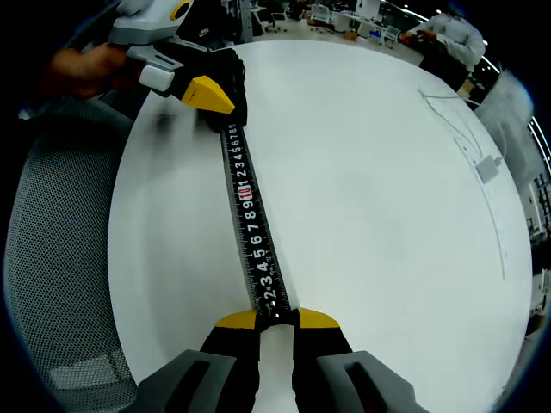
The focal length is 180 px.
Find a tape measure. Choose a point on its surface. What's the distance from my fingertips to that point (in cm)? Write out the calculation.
Where the fingertips would meet: pixel (282, 302), depth ≈ 12.5 cm
Tape measure: pixel (255, 244), depth ≈ 11.9 cm
Forward = object depth - fingertip depth = 11.9 - 12.5 = -0.6 cm
Right of the fingertips ≈ -1.9 cm
Down from the fingertips ≈ -4.5 cm
Distance = √(forward² + right² + down²) = √((-0.6)² + (-1.9)² + (-4.5)²) = 4.9 cm
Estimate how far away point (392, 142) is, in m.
0.18
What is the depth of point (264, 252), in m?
0.12
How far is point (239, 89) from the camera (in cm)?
14.8
